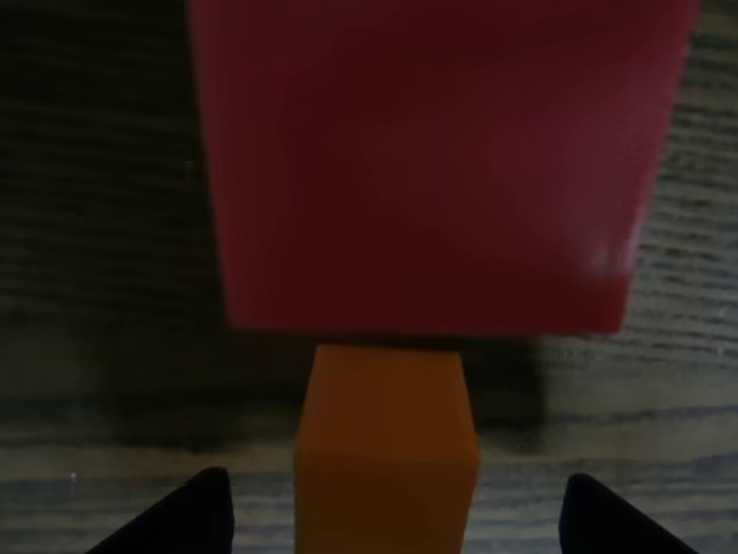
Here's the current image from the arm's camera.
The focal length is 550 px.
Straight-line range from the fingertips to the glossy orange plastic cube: 29 mm.
